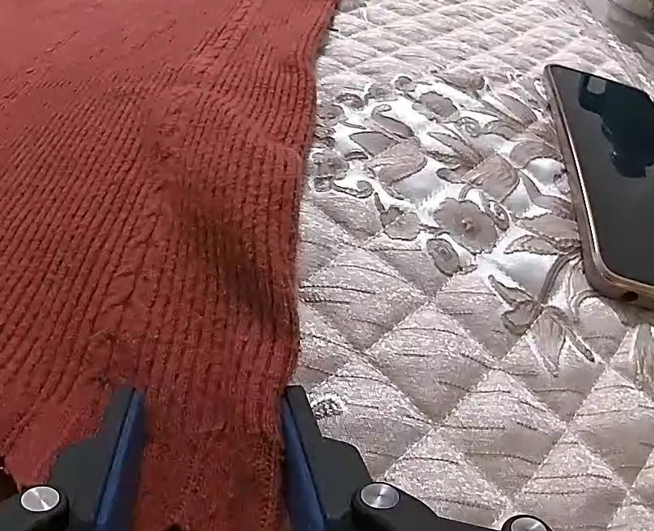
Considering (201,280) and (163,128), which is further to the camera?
(163,128)

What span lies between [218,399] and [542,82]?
249 millimetres

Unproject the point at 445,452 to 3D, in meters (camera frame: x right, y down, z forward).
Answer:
(0.033, 0.047, 0.122)

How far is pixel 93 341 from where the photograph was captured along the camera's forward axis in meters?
0.124

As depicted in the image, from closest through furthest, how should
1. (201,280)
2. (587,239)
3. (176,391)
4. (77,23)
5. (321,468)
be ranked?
(321,468)
(176,391)
(201,280)
(587,239)
(77,23)

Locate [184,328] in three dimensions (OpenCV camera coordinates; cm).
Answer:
(-3.8, 1.7, 12.9)

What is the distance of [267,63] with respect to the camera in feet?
0.743

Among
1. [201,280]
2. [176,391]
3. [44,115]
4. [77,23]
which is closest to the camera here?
[176,391]

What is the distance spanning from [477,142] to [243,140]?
0.347 feet

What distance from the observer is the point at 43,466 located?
10.0 cm

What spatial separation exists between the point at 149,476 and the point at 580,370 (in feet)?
0.417

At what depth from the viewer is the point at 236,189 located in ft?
0.506

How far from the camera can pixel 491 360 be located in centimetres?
14.1

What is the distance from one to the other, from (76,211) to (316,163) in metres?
0.092

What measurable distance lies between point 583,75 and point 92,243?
0.877ft

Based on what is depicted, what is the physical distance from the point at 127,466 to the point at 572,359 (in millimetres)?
130

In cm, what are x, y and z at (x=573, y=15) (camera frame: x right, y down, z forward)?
(22.0, -20.3, 34.8)

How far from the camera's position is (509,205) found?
0.186 metres

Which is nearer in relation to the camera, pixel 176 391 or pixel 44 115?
pixel 176 391

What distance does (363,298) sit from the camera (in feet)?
0.498

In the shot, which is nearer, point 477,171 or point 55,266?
point 55,266

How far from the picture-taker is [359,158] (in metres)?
0.199

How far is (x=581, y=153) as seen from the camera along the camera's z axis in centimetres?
19.8
